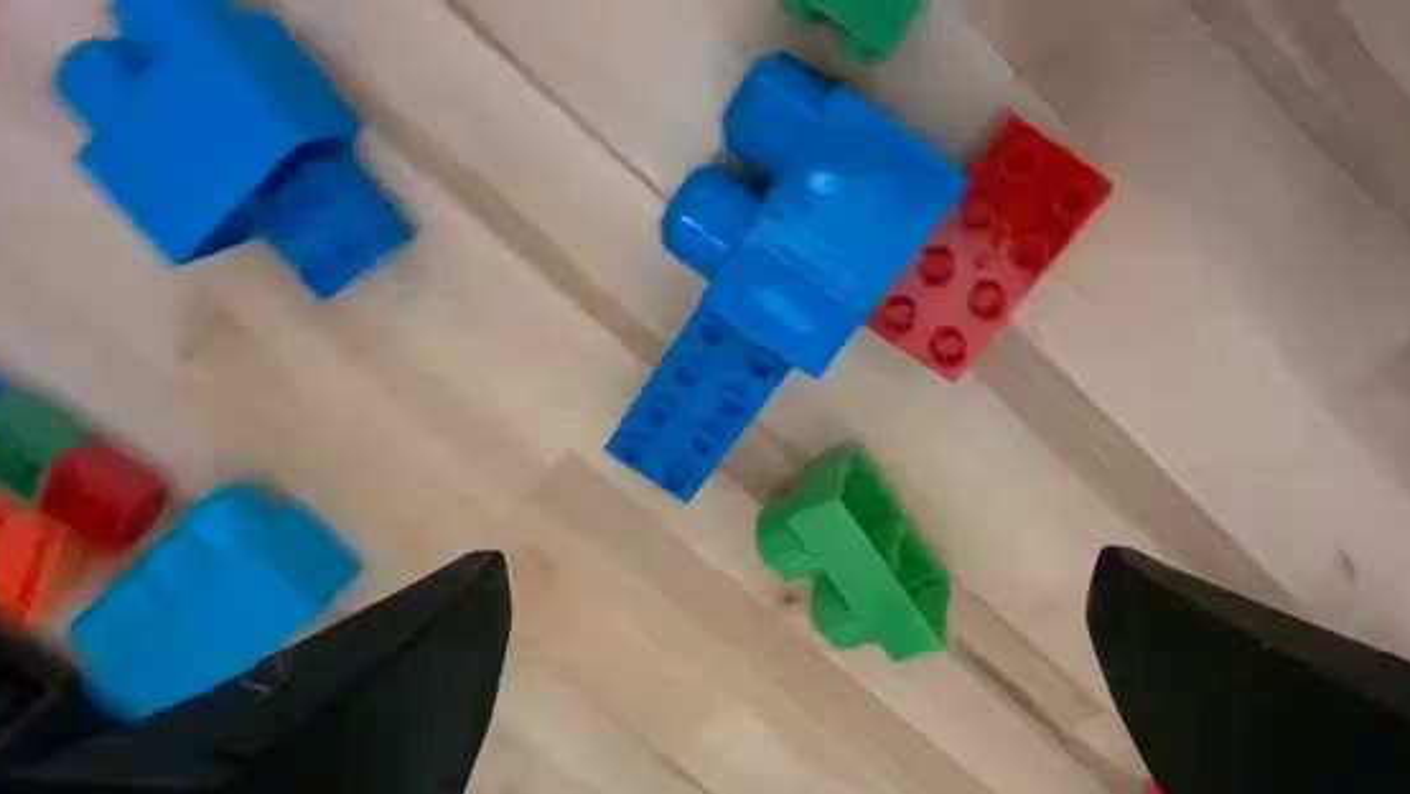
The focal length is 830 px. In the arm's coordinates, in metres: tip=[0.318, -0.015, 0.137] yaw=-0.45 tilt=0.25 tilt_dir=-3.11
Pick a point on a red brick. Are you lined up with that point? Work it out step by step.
Red brick: pixel (993, 243)
Going straight down, the gripper lands at: (886, 309)
Offset right in the picture ≈ 0.025 m
Offset up in the picture ≈ 0.018 m
Picture right, in the arm's axes = (cos(yaw), sin(yaw)) = (cos(-0.45), sin(-0.45)) = (0.900, -0.435)
Picture up, in the arm's axes = (-sin(yaw), cos(yaw)) = (0.435, 0.900)
Move = offset right × picture right + offset up × picture up = 0.025 × (0.900, -0.435) + 0.018 × (0.435, 0.900) = (0.030, 0.005) m
Target = tip + move = (0.318, -0.015) + (0.030, 0.005) = (0.348, -0.010) m
Distance to move = √(0.030² + 0.005²) = 0.030 m
Lined up (within 0.02 m)? 0.030 ≥ 0.02, so no
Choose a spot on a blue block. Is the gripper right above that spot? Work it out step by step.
Blue block: pixel (782, 243)
Going straight down, the gripper lands at: (886, 309)
Offset right in the picture ≈ -0.027 m
Offset up in the picture ≈ 0.018 m
Picture right, in the arm's axes = (cos(yaw), sin(yaw)) = (cos(-0.45), sin(-0.45)) = (0.900, -0.435)
Picture up, in the arm's axes = (-sin(yaw), cos(yaw)) = (0.435, 0.900)
Move = offset right × picture right + offset up × picture up = -0.027 × (0.900, -0.435) + 0.018 × (0.435, 0.900) = (-0.016, 0.028) m
Target = tip + move = (0.318, -0.015) + (-0.016, 0.028) = (0.302, 0.013) m
Distance to move = √((-0.016)² + 0.028²) = 0.032 m
Lined up (within 0.02 m)? 0.032 ≥ 0.02, so no
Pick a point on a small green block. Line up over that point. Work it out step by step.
Small green block: pixel (858, 550)
Going straight down, the gripper lands at: (886, 309)
Offset right in the picture ≈ -0.001 m
Offset up in the picture ≈ -0.071 m
Picture right, in the arm's axes = (cos(yaw), sin(yaw)) = (cos(-0.45), sin(-0.45)) = (0.900, -0.435)
Picture up, in the arm's axes = (-sin(yaw), cos(yaw)) = (0.435, 0.900)
Move = offset right × picture right + offset up × picture up = -0.001 × (0.900, -0.435) + (-0.071) × (0.435, 0.900) = (-0.032, -0.063) m
Target = tip + move = (0.318, -0.015) + (-0.032, -0.063) = (0.286, -0.078) m
Distance to move = √((-0.032)² + (-0.063)²) = 0.071 m
Already lined up (within 0.02 m)? 0.071 ≥ 0.02, so no
